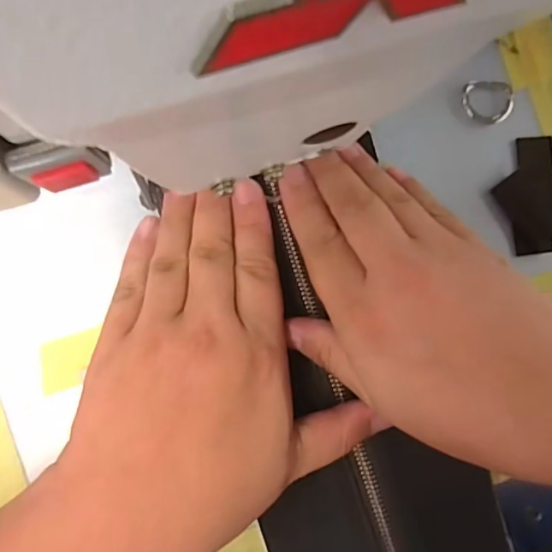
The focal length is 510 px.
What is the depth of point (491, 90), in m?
0.277
